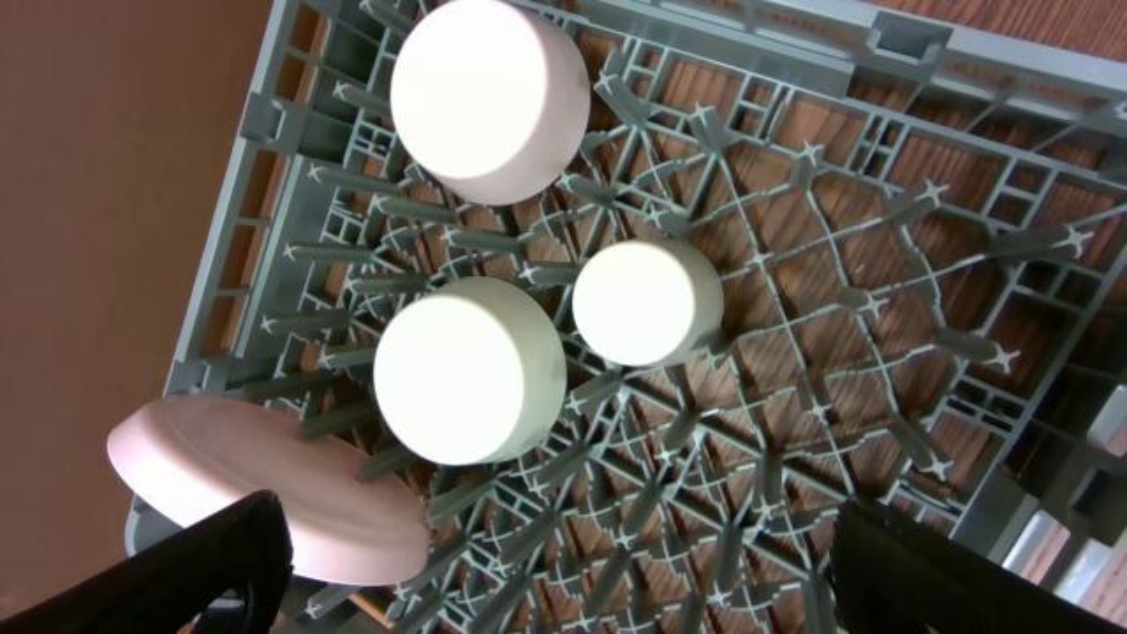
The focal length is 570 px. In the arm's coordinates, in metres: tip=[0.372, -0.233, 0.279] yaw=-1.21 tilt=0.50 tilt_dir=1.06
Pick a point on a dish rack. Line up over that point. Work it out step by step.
Dish rack: pixel (874, 150)
Going straight down, the gripper lands at: (706, 351)
Gap right in the picture ~ 0.089 m
Gap up in the picture ~ 0.116 m
Picture right, in the arm's axes = (cos(yaw), sin(yaw)) = (cos(-1.21), sin(-1.21)) = (0.353, -0.936)
Picture up, in the arm's axes = (-sin(yaw), cos(yaw)) = (0.936, 0.353)
Move = gap right * picture right + gap up * picture up = 0.089 * (0.353, -0.936) + 0.116 * (0.936, 0.353) = (0.140, -0.042) m
Target = tip + move = (0.372, -0.233) + (0.140, -0.042) = (0.512, -0.275) m
Length of the move = sqrt(0.140**2 + (-0.042)**2) = 0.146 m
Lined up to begin with (within 0.02 m)? 0.146 >= 0.02, so no
